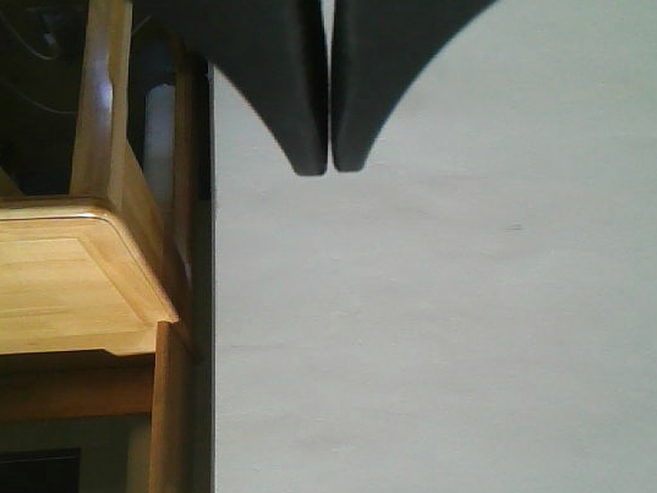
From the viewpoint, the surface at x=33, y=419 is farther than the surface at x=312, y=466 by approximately 16.5 centimeters.
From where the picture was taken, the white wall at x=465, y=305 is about 85.8 centimeters away.
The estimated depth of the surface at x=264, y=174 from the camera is 94.3 centimeters.
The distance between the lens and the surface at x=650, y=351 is 83.7 centimeters.
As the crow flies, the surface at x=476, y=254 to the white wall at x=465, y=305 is 8.2 centimeters.
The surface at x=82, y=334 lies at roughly 86.5 centimeters from the camera.
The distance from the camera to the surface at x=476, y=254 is 89.3 centimeters.
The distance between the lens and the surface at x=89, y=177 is 60.8 centimeters.
